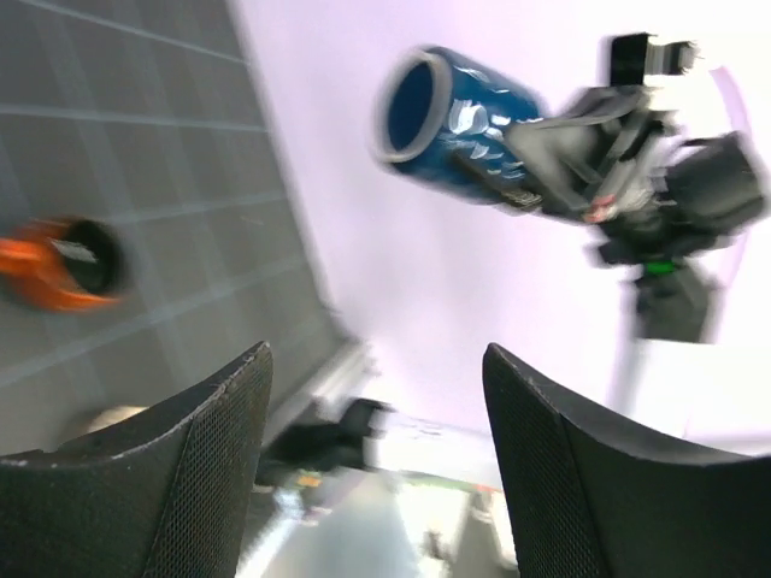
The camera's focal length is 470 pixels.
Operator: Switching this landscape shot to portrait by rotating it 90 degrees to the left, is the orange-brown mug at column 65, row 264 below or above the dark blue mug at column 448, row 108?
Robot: Below
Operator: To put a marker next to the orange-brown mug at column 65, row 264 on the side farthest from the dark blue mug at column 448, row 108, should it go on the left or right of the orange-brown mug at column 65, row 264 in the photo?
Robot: Left
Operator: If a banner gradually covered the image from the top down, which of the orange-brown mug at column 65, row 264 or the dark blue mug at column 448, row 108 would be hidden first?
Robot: The dark blue mug
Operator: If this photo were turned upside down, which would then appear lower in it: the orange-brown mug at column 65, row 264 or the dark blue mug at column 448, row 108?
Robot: The dark blue mug
